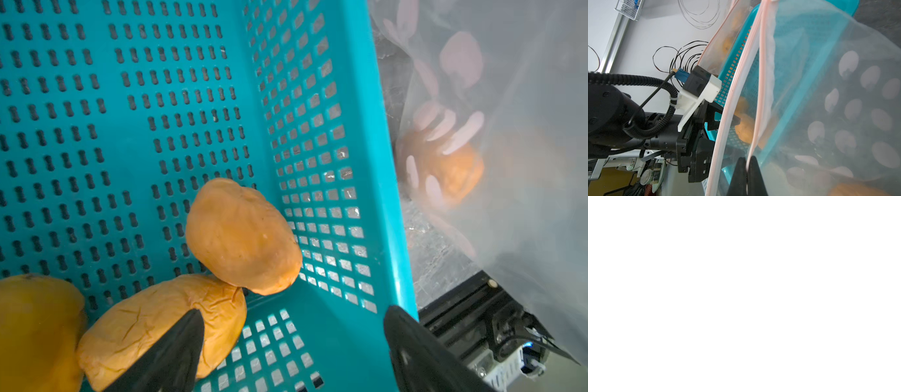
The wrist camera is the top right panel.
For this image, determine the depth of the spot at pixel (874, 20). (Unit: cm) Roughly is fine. About 21 cm.
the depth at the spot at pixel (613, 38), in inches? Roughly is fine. About 18 in.
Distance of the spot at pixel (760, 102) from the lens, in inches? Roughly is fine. About 3 in.
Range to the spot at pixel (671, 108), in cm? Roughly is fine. About 19 cm.
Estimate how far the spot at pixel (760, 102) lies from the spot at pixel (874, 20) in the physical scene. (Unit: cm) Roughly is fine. About 30 cm.
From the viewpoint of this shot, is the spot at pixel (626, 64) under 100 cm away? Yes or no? Yes.
